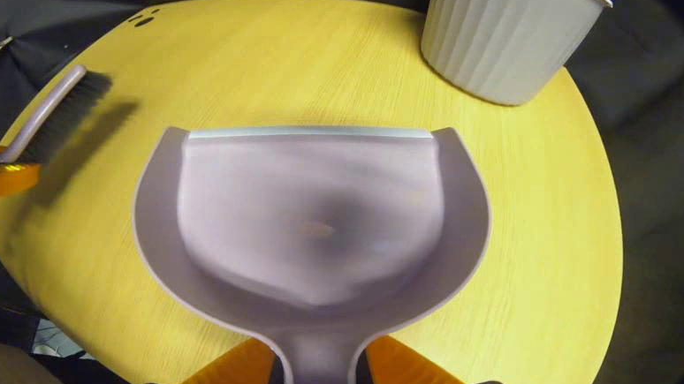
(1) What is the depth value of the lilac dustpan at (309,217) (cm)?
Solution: 17.3 centimeters
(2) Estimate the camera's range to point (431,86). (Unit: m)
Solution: 0.282 meters
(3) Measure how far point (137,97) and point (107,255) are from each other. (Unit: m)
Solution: 0.224 meters
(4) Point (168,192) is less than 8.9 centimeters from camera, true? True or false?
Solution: false
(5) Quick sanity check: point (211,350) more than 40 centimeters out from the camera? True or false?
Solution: false
